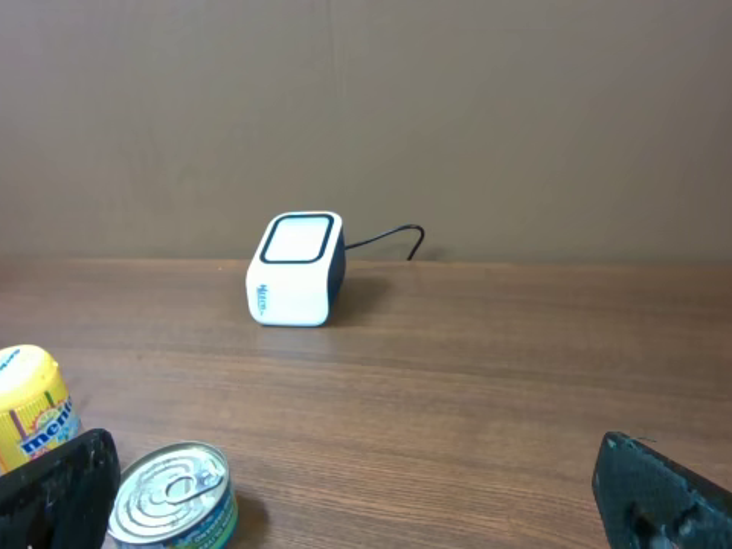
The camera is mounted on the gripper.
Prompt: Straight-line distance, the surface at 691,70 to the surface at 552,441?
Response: 411mm

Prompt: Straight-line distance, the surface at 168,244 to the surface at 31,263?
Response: 249mm

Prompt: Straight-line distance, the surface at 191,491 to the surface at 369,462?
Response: 118mm

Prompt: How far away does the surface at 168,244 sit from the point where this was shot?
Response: 754mm

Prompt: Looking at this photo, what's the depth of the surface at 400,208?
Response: 643mm

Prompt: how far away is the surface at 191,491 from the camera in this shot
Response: 293mm

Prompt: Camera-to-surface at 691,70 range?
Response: 503mm

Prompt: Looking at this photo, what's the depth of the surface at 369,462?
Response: 343mm

